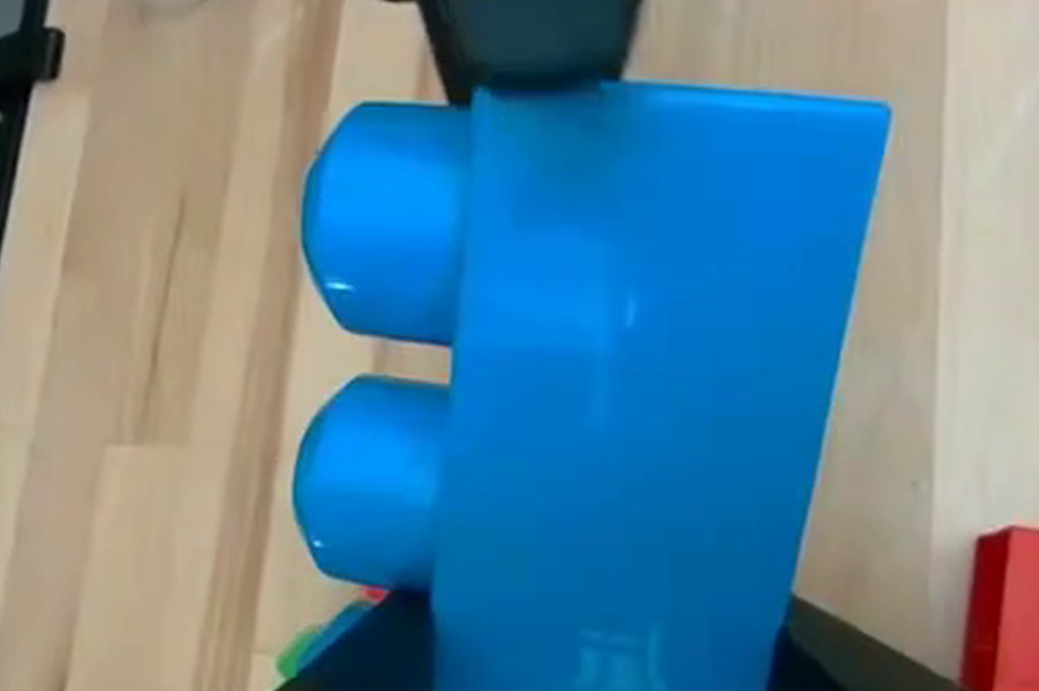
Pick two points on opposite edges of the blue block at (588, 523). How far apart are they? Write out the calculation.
Real size ≈ 5.4 cm
Opposite edges: (299, 514), (804, 530)
Size in pixels = sqrt((804 - 299)^2 + (530 - 514)^2) = 505 px
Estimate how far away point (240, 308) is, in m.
0.371
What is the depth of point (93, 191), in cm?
41.7
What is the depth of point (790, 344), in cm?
8.3
